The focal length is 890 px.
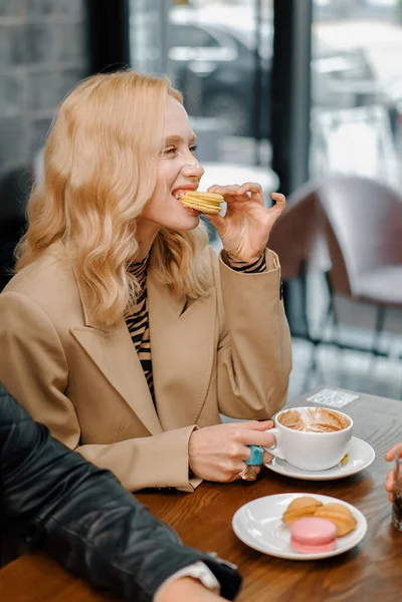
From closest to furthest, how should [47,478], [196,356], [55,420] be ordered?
[47,478] → [55,420] → [196,356]

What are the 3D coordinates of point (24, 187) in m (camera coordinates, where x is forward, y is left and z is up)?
(4.53, 0.89, 0.58)

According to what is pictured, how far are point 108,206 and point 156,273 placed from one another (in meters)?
0.23

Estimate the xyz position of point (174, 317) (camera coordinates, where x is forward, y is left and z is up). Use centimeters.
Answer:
(196, 6, -4)

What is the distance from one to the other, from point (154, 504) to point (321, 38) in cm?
362

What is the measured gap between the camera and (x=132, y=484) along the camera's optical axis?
1.50m

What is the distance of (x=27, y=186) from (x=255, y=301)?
2860 millimetres

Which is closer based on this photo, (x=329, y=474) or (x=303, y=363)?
(x=329, y=474)

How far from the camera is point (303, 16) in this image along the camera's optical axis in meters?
4.51

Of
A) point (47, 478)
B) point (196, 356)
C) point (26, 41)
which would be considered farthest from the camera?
point (26, 41)

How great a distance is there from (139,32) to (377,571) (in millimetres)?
4223

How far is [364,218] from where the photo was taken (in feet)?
13.4

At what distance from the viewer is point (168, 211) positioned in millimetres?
1878

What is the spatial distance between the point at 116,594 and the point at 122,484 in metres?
0.31

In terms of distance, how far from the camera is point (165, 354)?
1903mm

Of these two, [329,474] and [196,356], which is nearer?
[329,474]

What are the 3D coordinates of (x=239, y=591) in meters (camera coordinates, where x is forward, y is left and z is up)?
(1.19, -0.05, -0.39)

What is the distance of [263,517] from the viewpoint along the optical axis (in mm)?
1359

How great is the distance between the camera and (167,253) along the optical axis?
202 cm

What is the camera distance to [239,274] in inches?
74.2

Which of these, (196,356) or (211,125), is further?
(211,125)

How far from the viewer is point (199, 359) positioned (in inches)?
76.0

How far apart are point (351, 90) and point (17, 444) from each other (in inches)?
145
